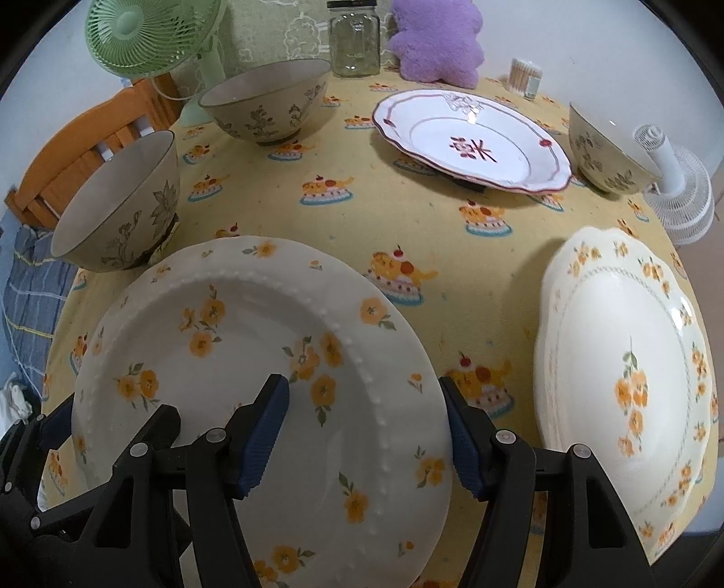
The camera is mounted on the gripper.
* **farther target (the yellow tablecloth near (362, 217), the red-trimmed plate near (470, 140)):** red-trimmed plate
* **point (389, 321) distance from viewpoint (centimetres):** 11
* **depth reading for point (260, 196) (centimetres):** 19
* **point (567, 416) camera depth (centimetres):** 11
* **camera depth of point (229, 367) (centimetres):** 13
